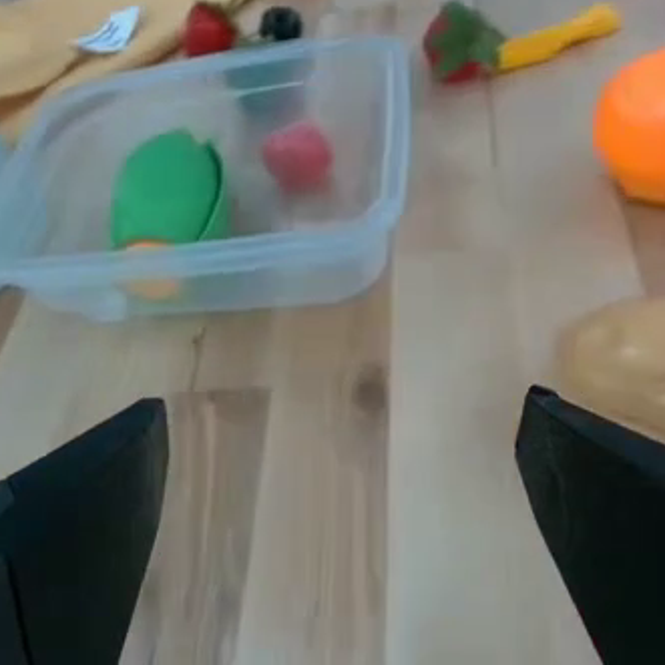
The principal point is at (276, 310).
Give the tan potato's coordinates in the camera frame, in mm, with axes x right, y down, z forward.
Answer: (103, 15, 173)
